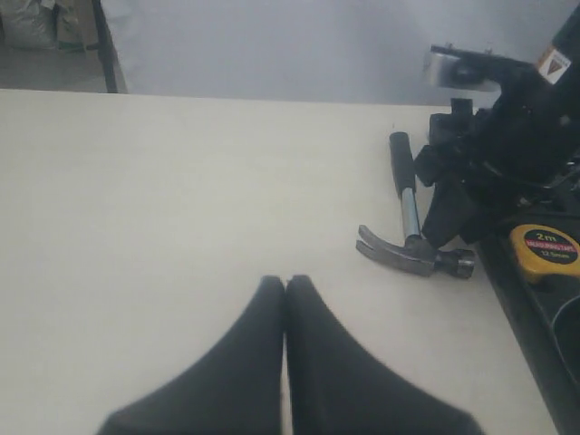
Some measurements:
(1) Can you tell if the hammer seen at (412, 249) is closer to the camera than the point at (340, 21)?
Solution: Yes.
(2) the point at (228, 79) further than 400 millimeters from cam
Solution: Yes.
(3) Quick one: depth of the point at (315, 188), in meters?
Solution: 0.436
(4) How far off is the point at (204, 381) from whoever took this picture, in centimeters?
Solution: 6.7
